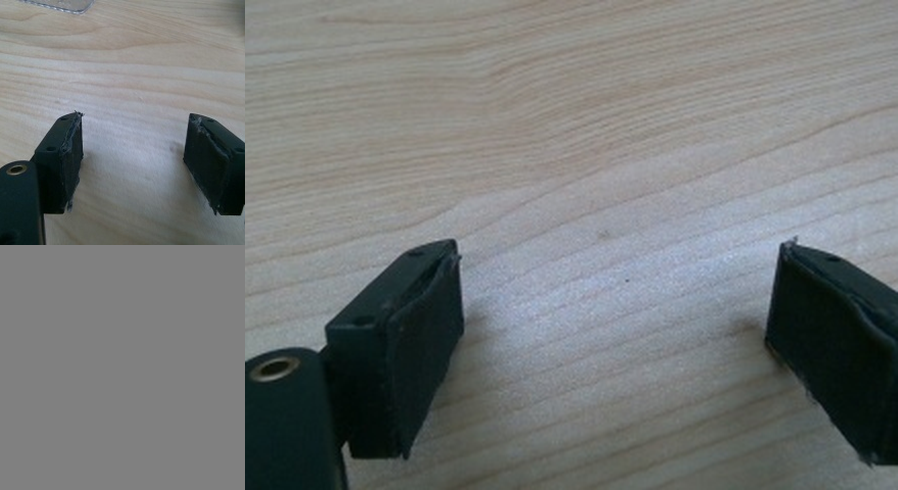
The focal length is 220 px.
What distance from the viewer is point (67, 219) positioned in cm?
9.7

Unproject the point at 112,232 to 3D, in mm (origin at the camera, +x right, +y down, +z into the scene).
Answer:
(-4, 47, 94)

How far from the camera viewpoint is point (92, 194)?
102 millimetres

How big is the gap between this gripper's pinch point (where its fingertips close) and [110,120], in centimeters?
1.6

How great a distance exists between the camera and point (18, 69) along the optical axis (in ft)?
0.461

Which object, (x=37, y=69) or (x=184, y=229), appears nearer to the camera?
(x=184, y=229)

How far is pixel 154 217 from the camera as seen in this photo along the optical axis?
97 millimetres

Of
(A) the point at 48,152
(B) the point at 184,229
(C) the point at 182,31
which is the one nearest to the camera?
(A) the point at 48,152

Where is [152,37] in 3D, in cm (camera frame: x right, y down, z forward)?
(2.1, -5.8, 15.2)

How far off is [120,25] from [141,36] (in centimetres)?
1.8

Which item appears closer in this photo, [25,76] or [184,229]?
[184,229]

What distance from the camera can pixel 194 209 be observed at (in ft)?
0.322

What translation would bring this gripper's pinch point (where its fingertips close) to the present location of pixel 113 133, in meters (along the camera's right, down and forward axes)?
(-0.010, -0.001, 0.004)

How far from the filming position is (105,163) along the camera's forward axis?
0.357ft

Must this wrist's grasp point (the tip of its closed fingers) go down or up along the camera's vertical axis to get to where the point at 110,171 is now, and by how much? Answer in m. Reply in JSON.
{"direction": "down", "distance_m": 0.017}

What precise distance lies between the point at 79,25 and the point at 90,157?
10.3 cm

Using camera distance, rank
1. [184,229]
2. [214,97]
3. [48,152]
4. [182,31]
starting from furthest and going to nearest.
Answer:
[182,31] > [214,97] > [184,229] > [48,152]

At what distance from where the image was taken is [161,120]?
0.120 m

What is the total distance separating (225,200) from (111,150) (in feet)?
0.186

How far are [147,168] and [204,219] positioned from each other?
32mm

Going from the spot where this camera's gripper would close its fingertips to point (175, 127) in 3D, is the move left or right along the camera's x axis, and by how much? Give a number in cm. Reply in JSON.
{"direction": "right", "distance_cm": 2.3}

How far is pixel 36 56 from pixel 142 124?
0.282ft

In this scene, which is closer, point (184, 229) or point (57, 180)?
point (57, 180)

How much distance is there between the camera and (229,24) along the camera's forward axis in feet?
0.519

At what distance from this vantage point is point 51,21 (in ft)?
0.539

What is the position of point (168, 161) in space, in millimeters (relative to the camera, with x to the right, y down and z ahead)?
(22, 19, 109)
